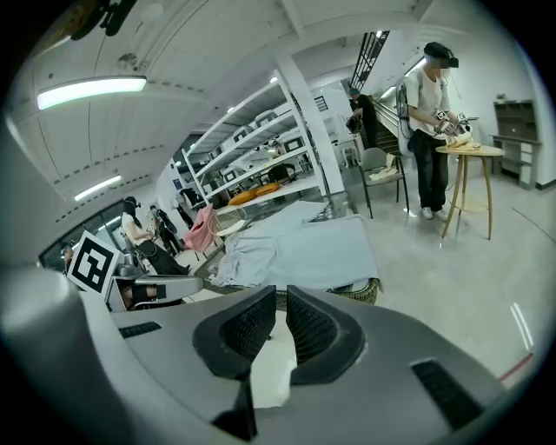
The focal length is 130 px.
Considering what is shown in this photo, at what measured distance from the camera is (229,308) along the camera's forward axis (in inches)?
2.48

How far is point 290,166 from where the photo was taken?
2.271m

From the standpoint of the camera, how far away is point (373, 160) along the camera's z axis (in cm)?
137.5

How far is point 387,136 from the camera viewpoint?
3.052 meters

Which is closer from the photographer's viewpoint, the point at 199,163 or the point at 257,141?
the point at 257,141

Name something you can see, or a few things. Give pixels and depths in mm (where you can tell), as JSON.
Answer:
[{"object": "person", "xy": [429, 112]}, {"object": "pants", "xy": [299, 249], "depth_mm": 376}]

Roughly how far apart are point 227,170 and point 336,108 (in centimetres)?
369.5

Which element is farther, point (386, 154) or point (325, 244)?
point (386, 154)

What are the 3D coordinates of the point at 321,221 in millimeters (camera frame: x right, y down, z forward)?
(165, -4, 504)

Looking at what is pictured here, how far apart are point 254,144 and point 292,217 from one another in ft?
6.117

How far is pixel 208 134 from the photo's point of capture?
162.3 centimetres

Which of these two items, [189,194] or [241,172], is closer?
[241,172]

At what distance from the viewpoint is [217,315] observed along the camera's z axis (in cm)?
5.6

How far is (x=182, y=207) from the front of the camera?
440.5 centimetres

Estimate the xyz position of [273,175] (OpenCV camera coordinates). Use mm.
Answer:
(-109, -872, 2346)

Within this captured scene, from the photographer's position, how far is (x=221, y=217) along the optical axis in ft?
8.635

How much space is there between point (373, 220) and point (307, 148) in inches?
44.36

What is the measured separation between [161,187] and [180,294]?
5.818 m
